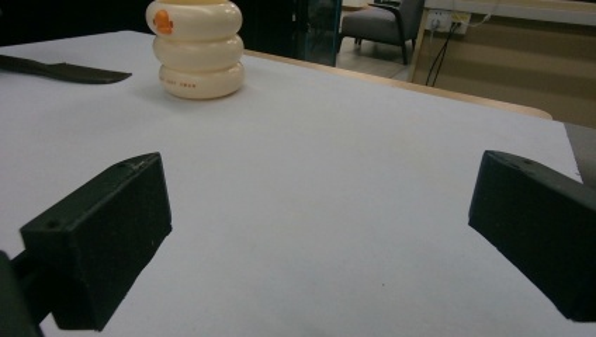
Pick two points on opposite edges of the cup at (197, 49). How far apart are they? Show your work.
Real size ≈ 9.9 cm
Edges: (153, 49), (243, 49)
Apparent size = 243 - 153 = 90 px
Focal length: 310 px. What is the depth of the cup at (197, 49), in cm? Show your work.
Distance from the camera = focal length * real size / apparent size = 310 * 9.9 / 90 = 34.1 cm
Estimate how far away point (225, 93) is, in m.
0.363
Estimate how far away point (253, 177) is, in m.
0.235
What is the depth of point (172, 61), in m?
0.332
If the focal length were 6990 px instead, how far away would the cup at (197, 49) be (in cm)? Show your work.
Distance from the camera = focal length * real size / apparent size = 6990 * 9.9 / 90 = 768.9 cm
